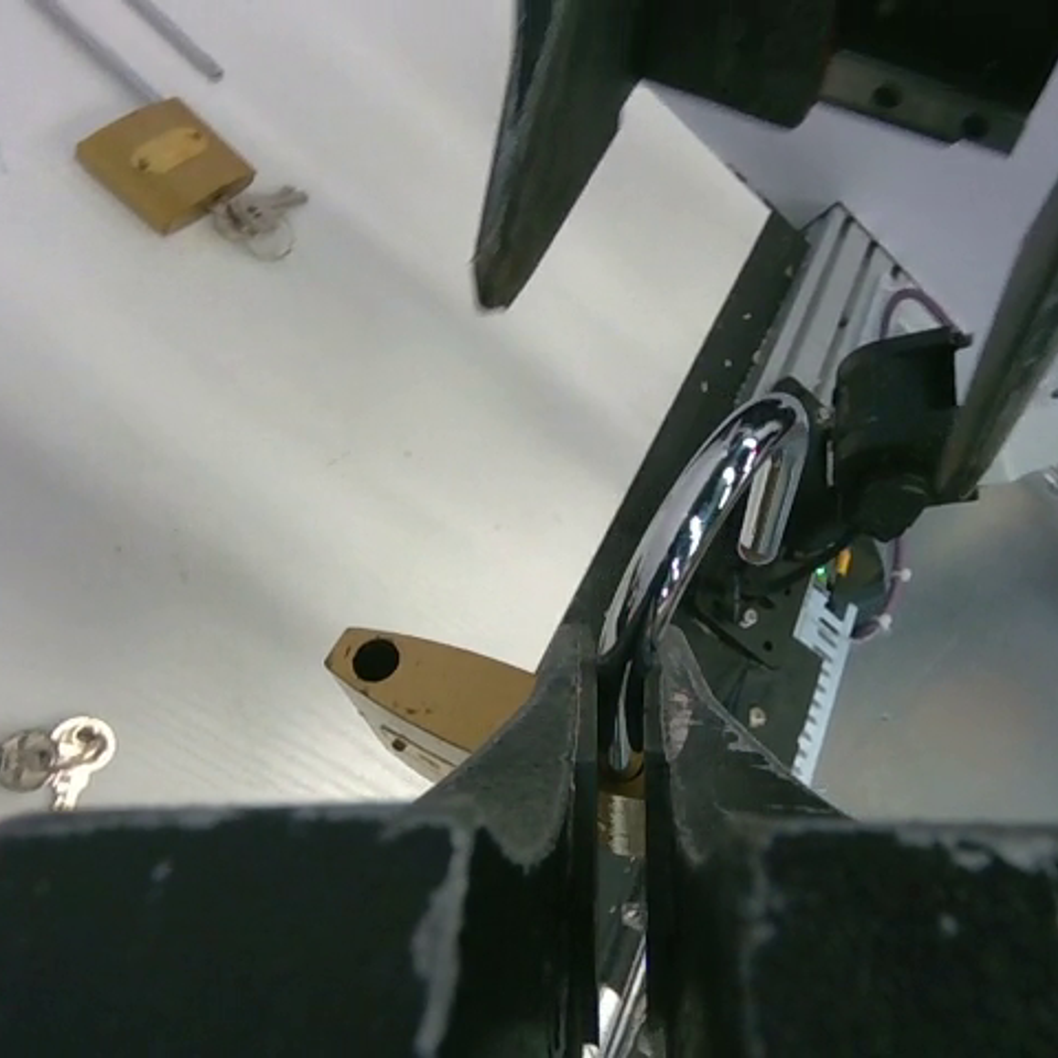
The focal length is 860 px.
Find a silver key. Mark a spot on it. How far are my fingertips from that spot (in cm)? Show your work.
Where the fingertips would meet: pixel (623, 638), depth ≈ 14.9 cm
Silver key: pixel (87, 743), depth ≈ 29.6 cm
Ahead = object depth - fingertip depth = 29.6 - 14.9 = 14.7 cm
Right of the fingertips ≈ -18.9 cm
Down from the fingertips ≈ 5.6 cm
Distance = √(ahead² + right² + down²) = √(14.7² + (-18.9)² + 5.6²) = 24.6 cm
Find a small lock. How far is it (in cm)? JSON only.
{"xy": [162, 155], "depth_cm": 36.7}
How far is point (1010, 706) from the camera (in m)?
0.610
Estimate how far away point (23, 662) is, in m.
0.294
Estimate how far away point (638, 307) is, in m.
0.531
